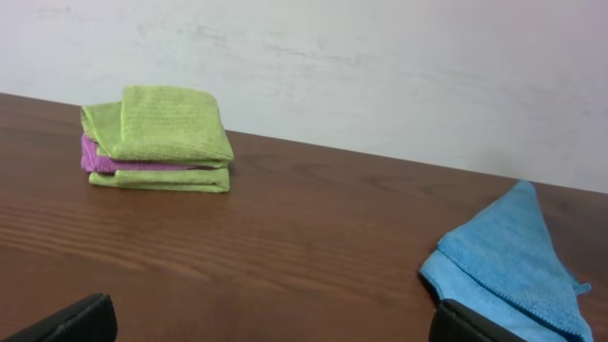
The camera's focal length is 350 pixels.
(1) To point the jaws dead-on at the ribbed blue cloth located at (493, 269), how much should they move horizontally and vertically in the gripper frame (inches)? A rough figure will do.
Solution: 10 in right; 7 in down.
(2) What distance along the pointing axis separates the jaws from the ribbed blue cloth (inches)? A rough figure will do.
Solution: Approximately 9 in.
